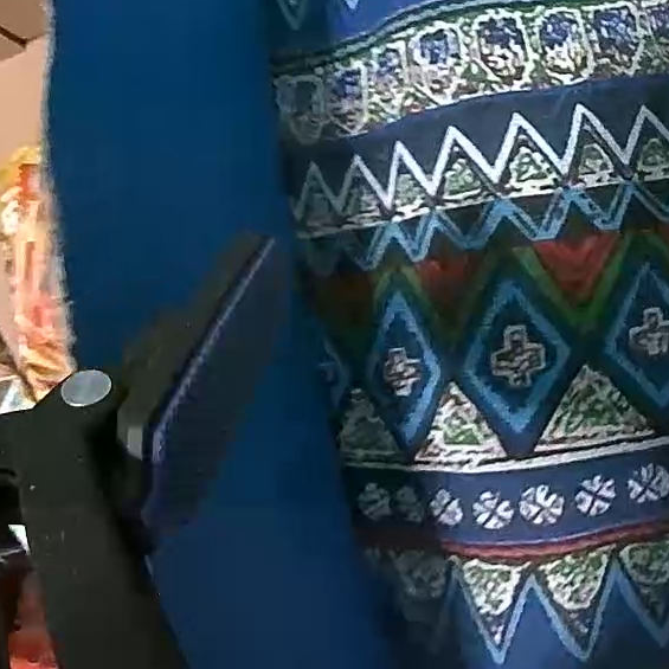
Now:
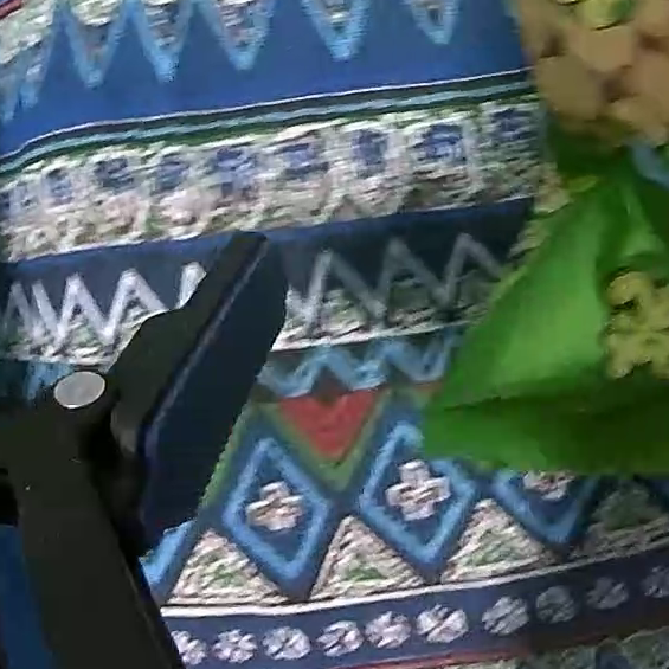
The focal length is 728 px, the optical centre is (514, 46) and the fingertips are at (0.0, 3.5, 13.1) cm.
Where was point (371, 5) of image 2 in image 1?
out of view
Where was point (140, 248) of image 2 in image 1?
[528, 94]
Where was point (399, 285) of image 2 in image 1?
out of view
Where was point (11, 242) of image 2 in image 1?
[357, 114]
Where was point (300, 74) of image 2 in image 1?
out of view
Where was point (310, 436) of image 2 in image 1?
out of view
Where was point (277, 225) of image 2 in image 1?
[653, 72]
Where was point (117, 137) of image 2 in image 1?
[503, 1]
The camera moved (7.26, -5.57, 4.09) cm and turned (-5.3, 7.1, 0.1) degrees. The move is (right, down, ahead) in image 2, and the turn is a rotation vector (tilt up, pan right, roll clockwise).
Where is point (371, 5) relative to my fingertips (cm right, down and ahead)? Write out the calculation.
Match in image 1: out of view, so can't triangulate
Estimated depth: about 18.4 cm
Right of the camera = (x - centre x) * depth / focal length = (371 - 514) * 18.4 / 728 = -3.6 cm
Down from the camera = (y - centre y) * depth / focal length = (5 - 46) * 18.4 / 728 = -1.0 cm
Offset = (right, down, depth) - fingertips = (-3.6, -1.0, 18.4) - (0.0, 3.5, 13.1) = (-3.6, -4.5, 5.3) cm
Between the fingers? no
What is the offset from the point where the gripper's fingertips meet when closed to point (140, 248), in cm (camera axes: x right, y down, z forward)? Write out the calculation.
Match in image 1: (528, 94)
Lens distortion: too large to triangulate
Estimated depth: about 16.1 cm
Right of the camera: about -9.4 cm
Down from the camera: about 5.1 cm
Offset = (right, down, depth) - fingertips = (-9.4, 5.1, 16.1) - (0.0, 3.5, 13.1) = (-9.4, 1.6, 3.0) cm
Between the fingers? no
